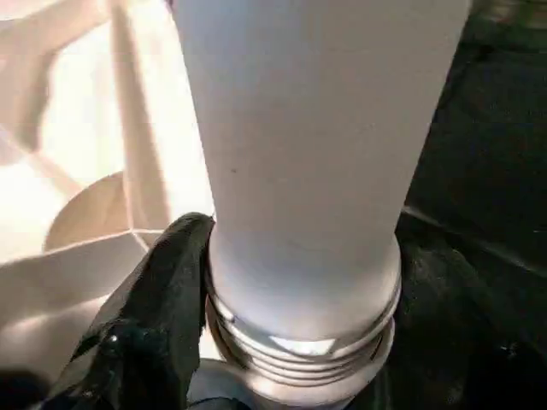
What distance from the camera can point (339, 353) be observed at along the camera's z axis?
0.077 metres

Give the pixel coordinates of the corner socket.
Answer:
[255, 376]

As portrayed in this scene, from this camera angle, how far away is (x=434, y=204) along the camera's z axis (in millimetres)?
175

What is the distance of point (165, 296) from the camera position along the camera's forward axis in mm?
63

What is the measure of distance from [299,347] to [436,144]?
0.592 feet

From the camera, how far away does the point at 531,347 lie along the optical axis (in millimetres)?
54

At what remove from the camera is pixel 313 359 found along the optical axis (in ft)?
0.251

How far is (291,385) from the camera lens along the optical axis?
82 mm

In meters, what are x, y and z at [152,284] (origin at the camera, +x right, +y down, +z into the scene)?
(-0.023, 0.015, 0.065)

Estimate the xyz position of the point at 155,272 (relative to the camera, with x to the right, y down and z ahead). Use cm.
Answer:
(-2.3, 1.3, 6.8)

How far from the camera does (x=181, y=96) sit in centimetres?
20.2

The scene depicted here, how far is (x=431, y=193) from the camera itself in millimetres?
180

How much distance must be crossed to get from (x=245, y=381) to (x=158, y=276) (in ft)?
0.124

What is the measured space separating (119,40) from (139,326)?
0.908 ft
